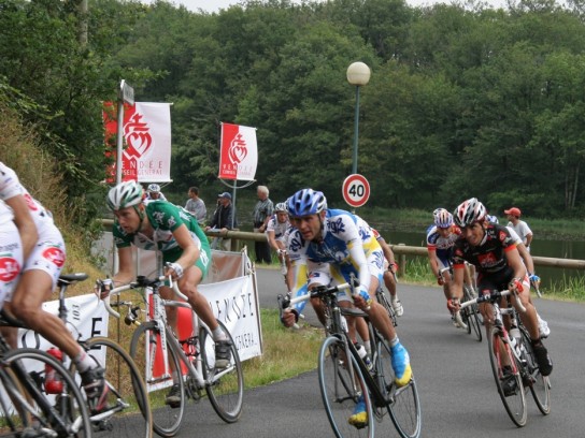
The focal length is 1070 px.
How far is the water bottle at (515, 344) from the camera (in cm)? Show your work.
Opposite edges: (513, 328), (519, 357)
Physical size ≈ 24.8 cm
Size in pixels = √((519 - 513)² + (357 - 328)²) = 30 px
Depth = focal length × physical size / size in pixels = 1070 × 24.8 / 30 = 884.5 cm
